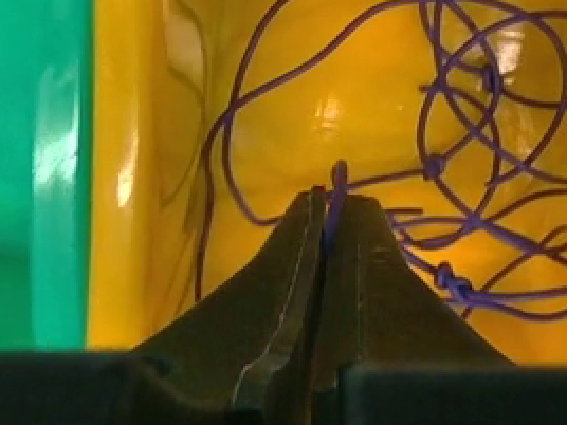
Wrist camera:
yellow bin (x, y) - x=138, y=37
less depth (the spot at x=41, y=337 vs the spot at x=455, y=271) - The spot at x=41, y=337.
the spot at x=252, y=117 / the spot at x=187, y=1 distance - 6.4 cm.
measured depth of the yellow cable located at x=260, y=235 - No yellow cable in this image.
